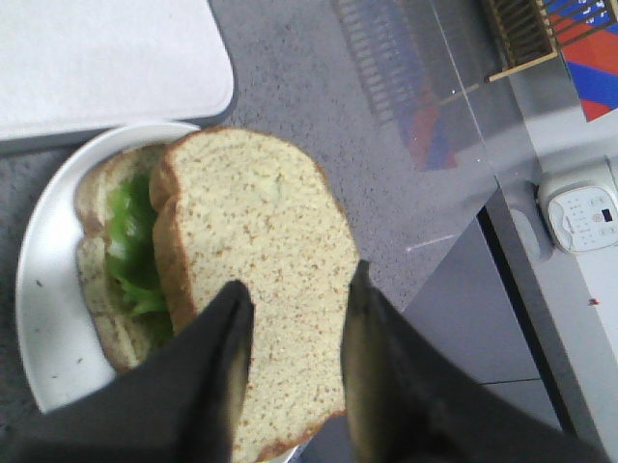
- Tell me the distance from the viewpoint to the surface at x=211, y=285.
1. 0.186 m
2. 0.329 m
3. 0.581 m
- 1
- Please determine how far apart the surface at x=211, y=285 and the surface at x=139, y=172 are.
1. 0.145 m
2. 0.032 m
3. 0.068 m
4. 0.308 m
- 3
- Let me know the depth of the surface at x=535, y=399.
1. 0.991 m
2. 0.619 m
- 1
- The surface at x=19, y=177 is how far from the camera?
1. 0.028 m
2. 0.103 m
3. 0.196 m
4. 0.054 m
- 3
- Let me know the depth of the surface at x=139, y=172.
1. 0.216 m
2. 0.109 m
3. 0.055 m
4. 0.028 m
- 1
